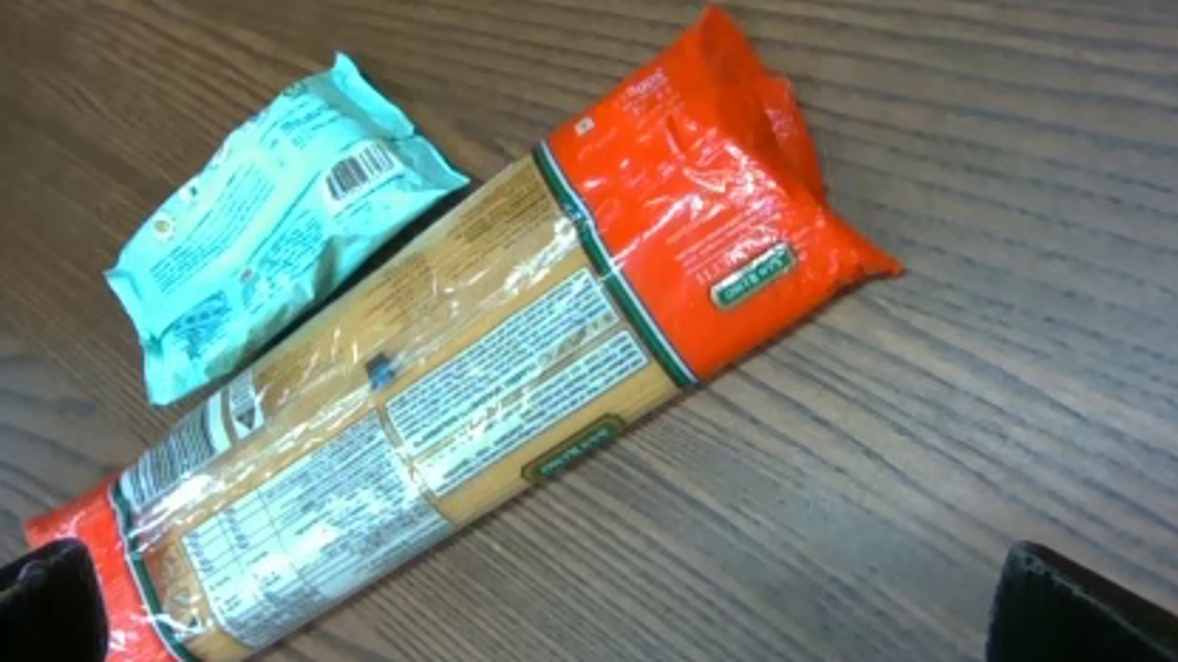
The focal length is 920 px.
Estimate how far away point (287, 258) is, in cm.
31.4
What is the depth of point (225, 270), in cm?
32.9
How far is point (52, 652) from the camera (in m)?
0.085
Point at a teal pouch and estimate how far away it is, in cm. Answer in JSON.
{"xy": [327, 173], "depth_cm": 31.3}
